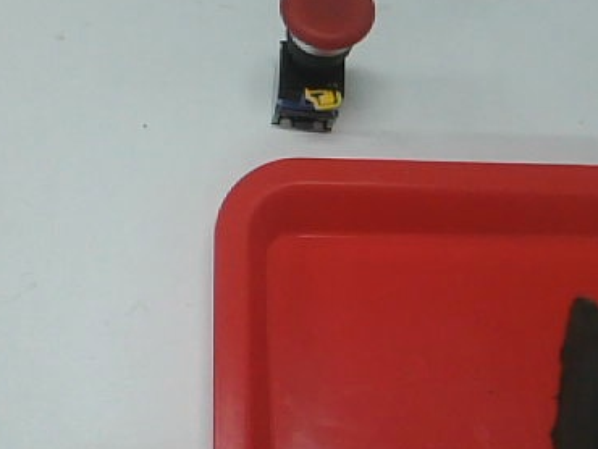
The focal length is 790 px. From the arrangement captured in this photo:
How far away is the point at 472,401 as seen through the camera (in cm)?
34.1

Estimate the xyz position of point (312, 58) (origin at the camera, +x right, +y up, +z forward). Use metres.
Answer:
(0.006, 0.070, 0.330)

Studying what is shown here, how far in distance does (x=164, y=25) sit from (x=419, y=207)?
0.158 m

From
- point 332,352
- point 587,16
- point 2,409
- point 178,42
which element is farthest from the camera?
point 587,16

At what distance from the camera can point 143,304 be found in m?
0.337

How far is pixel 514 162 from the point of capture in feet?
1.282

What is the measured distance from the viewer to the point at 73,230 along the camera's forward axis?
34.6 centimetres

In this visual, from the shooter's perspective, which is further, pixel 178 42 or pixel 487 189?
pixel 178 42

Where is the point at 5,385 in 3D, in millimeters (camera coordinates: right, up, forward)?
(-117, -64, 317)

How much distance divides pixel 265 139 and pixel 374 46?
0.266 ft

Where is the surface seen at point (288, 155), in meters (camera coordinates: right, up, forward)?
(-0.005, 0.033, 0.375)

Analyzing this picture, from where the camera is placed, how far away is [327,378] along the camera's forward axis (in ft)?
1.102

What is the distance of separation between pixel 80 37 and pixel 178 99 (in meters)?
0.059

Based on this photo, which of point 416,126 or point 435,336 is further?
point 416,126

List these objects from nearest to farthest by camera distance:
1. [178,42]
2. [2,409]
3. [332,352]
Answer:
1. [2,409]
2. [332,352]
3. [178,42]

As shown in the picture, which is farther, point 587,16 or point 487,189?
point 587,16

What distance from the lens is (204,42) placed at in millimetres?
393

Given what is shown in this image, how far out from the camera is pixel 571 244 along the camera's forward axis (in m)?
0.377

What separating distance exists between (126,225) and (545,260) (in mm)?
192

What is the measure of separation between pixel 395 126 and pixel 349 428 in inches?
5.78

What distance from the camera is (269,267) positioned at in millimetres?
351

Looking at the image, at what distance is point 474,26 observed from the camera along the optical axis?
0.421 m

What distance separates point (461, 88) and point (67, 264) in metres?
0.212
